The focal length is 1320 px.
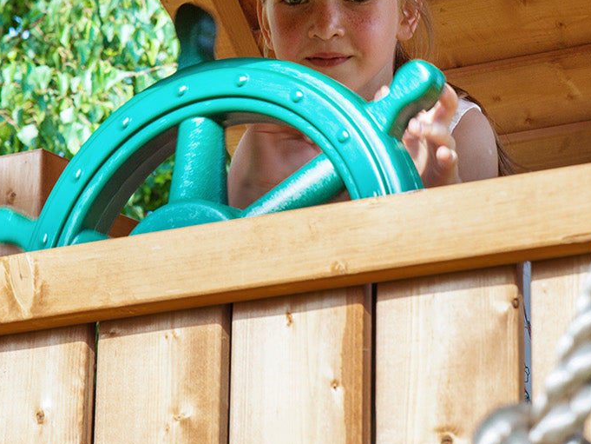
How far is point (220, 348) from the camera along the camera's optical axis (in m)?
1.41

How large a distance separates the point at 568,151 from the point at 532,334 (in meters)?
1.90

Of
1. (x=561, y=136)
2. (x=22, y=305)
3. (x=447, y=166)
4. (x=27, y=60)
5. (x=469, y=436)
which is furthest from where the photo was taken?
(x=27, y=60)

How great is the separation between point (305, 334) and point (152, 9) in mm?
5334

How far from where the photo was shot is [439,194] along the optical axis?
1315 mm

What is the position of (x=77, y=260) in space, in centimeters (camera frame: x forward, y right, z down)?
(149, -24, 4)

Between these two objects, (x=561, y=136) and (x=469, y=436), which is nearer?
(x=469, y=436)

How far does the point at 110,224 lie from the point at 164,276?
0.39m

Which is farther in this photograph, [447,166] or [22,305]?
[447,166]

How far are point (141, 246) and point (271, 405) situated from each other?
0.23 meters

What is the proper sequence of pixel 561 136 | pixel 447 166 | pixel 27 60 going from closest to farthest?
pixel 447 166 < pixel 561 136 < pixel 27 60

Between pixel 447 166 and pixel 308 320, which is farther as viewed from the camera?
pixel 447 166

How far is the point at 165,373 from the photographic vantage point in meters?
1.43

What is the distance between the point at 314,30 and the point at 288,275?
1.10 metres

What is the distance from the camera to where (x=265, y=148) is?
7.85ft

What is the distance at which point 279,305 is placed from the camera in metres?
1.40

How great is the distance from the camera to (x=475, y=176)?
88.8 inches

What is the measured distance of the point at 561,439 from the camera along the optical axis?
0.56 m

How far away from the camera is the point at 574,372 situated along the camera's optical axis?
21.5 inches

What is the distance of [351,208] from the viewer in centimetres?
136

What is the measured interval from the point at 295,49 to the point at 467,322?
47.6 inches

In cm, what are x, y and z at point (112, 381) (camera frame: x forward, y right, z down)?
(146, -20, 17)

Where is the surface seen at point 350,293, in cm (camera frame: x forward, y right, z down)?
(136, 6, 7)
